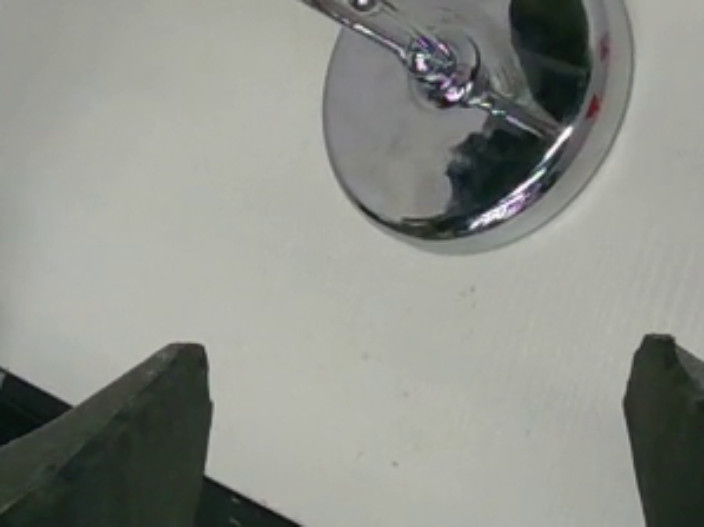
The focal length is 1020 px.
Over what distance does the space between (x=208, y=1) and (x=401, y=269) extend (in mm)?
215

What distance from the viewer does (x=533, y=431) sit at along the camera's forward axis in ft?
1.289

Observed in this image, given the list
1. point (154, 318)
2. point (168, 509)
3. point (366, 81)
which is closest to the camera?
point (168, 509)

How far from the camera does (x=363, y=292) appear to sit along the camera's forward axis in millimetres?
459

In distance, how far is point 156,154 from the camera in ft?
1.873

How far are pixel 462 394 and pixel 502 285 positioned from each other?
4.7 centimetres

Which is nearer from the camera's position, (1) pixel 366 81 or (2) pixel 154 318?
(1) pixel 366 81

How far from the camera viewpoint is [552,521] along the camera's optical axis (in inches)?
15.01

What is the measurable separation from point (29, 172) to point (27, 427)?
160 millimetres

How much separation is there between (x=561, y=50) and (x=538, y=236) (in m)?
0.075

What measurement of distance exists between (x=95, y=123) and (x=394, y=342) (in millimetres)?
267

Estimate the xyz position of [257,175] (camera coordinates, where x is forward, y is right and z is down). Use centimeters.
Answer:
(51.5, -4.6, -4.5)

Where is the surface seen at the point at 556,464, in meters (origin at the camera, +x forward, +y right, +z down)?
(0.384, 0.078, 0.076)

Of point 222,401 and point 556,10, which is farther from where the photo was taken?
point 222,401

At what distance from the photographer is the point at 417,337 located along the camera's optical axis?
43.5cm

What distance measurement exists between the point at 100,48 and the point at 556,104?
1.110 ft

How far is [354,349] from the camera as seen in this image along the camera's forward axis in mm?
457

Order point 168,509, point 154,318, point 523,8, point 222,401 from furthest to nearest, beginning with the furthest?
1. point 154,318
2. point 222,401
3. point 523,8
4. point 168,509

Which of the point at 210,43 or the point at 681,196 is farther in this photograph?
the point at 210,43

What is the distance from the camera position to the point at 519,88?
1.315 ft

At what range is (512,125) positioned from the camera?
0.401m

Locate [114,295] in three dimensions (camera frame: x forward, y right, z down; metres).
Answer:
(0.571, -0.129, 0.017)

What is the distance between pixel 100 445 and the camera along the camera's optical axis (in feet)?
0.338
